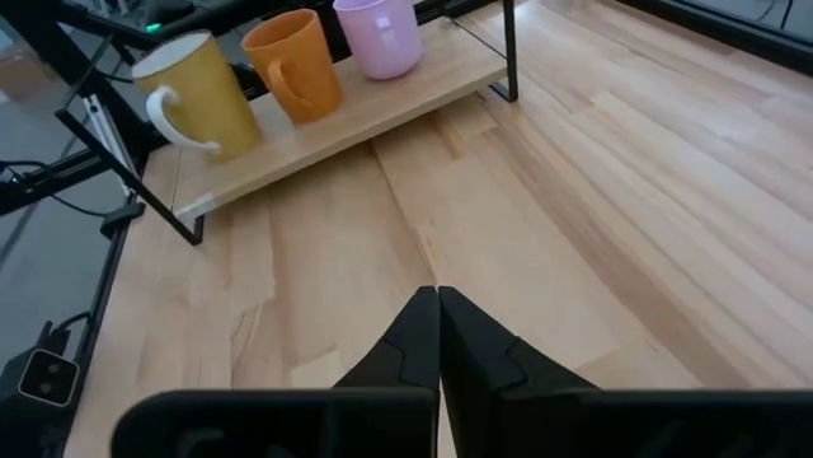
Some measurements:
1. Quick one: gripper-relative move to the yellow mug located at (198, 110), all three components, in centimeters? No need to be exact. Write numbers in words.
Left: twenty-two centimetres, then up: two centimetres, then forward: thirty-five centimetres
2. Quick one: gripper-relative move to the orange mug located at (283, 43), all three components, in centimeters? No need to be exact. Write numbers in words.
Left: thirteen centimetres, then up: nine centimetres, then forward: thirty-five centimetres
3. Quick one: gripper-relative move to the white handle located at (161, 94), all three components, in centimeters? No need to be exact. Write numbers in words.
Left: twenty-four centimetres, then up: four centimetres, then forward: thirty-two centimetres
